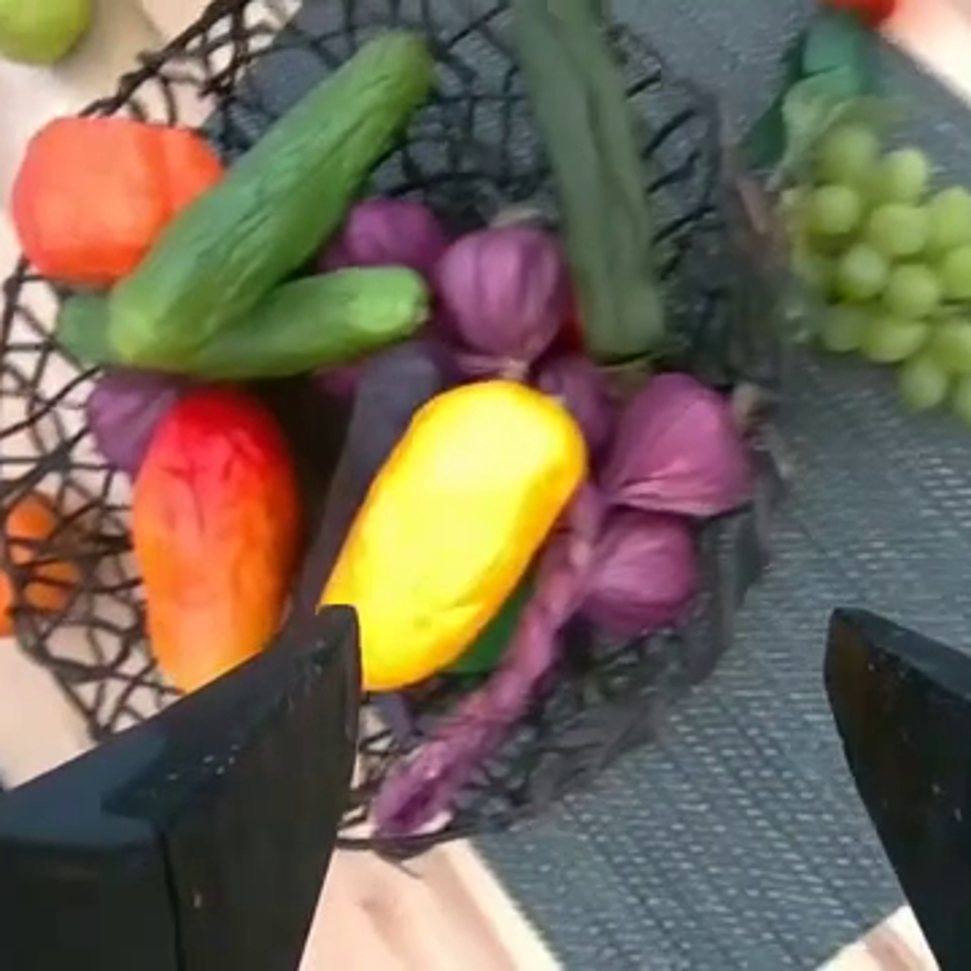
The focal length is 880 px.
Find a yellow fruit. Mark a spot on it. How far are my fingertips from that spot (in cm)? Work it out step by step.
Where the fingertips would meet: pixel (607, 645), depth ≈ 10.9 cm
Yellow fruit: pixel (451, 511), depth ≈ 25.6 cm
Forward = object depth − fingertip depth = 25.6 − 10.9 = 14.7 cm
Right of the fingertips ≈ -3.1 cm
Down from the fingertips ≈ -1.4 cm
Straight-line distance = √(forward² + right² + down²) = √(14.7² + (-3.1)² + (-1.4)²) = 15.1 cm
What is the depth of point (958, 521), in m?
0.332
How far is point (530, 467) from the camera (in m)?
0.254
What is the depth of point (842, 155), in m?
0.303
